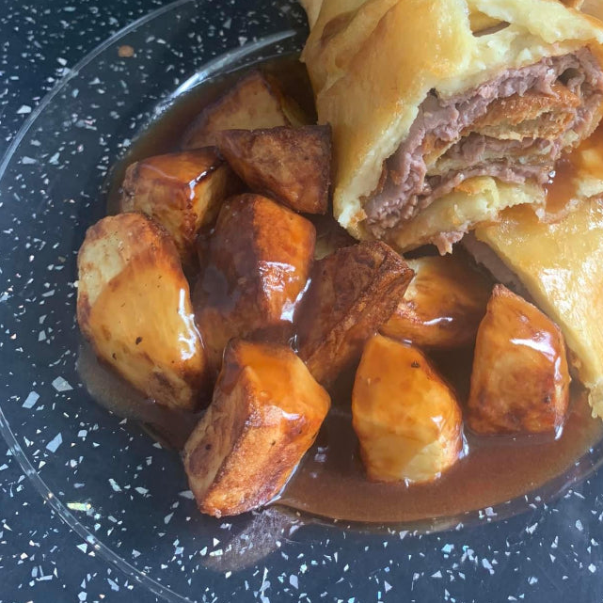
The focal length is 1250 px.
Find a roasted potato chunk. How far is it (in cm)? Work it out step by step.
Location: (142, 310)
Edge pixels: (104, 218), (182, 408)
Size in the image = √((182 − 104)² + (408 − 218)²) = 205 px
Actual size ≈ 5.9 cm
Distance = focal length × actual size / size in the image = 1250 × 5.9 / 205 = 36.0 cm
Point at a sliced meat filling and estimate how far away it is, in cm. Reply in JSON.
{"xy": [490, 134], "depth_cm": 38.8}
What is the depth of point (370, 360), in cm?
36.4
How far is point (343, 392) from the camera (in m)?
0.377
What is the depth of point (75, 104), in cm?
42.4
